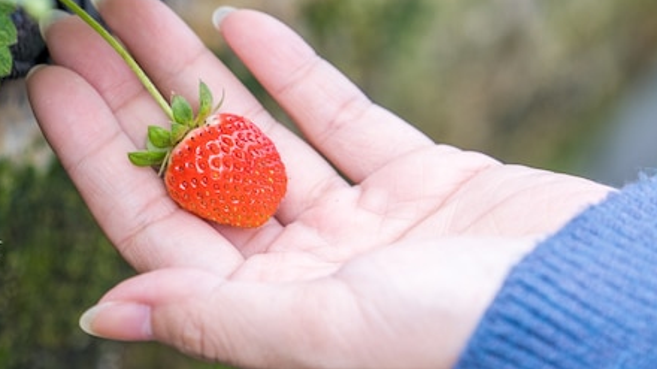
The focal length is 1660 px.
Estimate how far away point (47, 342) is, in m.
0.63
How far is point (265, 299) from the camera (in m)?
0.43
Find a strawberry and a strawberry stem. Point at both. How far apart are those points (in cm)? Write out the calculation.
Strawberry: pixel (217, 165), depth: about 47.1 cm
Strawberry stem: pixel (102, 35), depth: about 46.8 cm
Gap in the image plane: about 4.9 cm
Depth gap = 47.1 - 46.8 = 0.3 cm
Distance = sqrt(gap in the image plane^2 + depth gap^2) = sqrt(4.9^2 + 0.3^2) = 4.9 cm
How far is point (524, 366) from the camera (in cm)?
44.3
